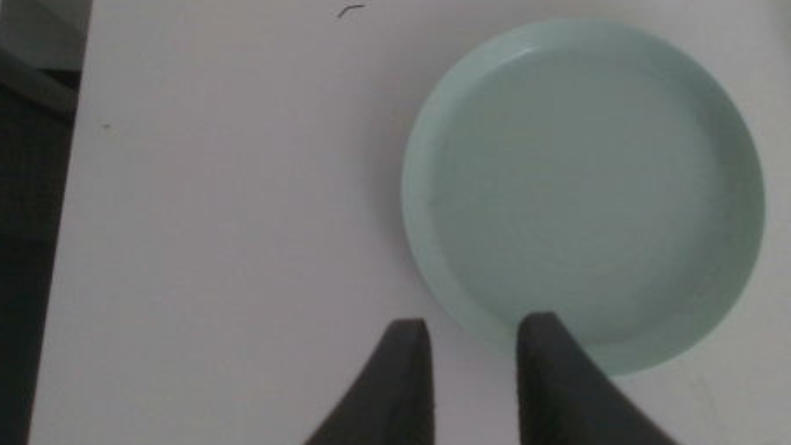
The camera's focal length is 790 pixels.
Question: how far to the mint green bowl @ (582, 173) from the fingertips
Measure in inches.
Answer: 12.3 inches

